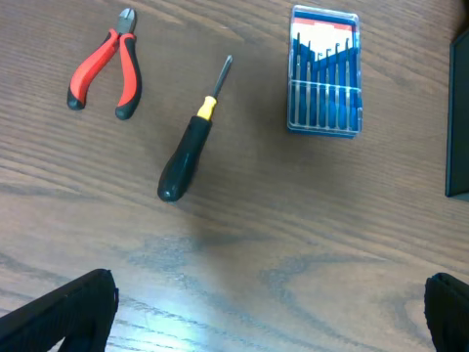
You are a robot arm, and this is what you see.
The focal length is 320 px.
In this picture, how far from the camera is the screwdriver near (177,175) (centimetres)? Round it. 26 cm.
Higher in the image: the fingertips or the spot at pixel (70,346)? The fingertips.
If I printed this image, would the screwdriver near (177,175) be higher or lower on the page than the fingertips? Higher.
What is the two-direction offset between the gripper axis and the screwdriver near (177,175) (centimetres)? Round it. Left by 8 cm and down by 4 cm.
